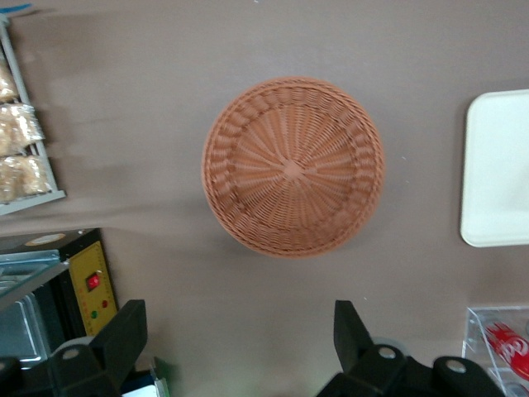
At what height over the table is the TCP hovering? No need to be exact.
I'd estimate 17 inches.

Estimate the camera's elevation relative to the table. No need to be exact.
The camera is at 23 inches.

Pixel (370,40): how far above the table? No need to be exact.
Its height is 0 inches.

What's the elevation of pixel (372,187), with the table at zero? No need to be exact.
Its height is 2 inches.

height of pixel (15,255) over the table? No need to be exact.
Its height is 5 inches.

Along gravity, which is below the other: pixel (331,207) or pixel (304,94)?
It's pixel (331,207).

